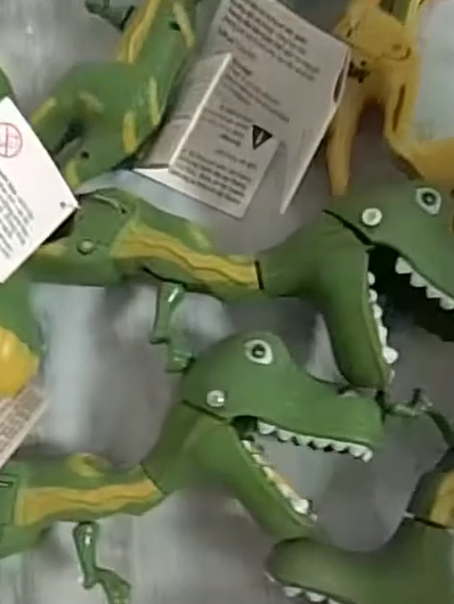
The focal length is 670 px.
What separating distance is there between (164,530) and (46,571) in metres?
0.055

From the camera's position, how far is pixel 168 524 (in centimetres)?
27.4

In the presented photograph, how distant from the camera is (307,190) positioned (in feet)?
0.932

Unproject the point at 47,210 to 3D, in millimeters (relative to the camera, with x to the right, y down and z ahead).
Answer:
(-70, -35, 258)

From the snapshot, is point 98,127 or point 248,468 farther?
point 98,127

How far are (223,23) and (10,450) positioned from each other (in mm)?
188

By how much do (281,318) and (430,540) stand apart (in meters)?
0.101

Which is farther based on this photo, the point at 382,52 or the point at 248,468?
the point at 382,52

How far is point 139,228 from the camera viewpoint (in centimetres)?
26.2

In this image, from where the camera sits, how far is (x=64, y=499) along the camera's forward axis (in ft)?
0.815

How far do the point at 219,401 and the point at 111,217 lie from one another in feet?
0.287

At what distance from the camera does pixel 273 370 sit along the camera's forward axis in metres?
0.236

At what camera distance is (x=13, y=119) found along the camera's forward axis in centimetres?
24.1

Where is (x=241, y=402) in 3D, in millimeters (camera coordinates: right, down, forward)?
(5, 35, 229)

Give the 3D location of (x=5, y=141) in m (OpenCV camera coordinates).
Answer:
(-0.080, -0.057, 0.240)

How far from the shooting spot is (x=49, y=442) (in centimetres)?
28.1

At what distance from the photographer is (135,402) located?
282 millimetres

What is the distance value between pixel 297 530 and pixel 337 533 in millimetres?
46

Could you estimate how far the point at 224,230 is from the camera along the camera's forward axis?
0.954 feet

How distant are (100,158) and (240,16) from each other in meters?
0.076
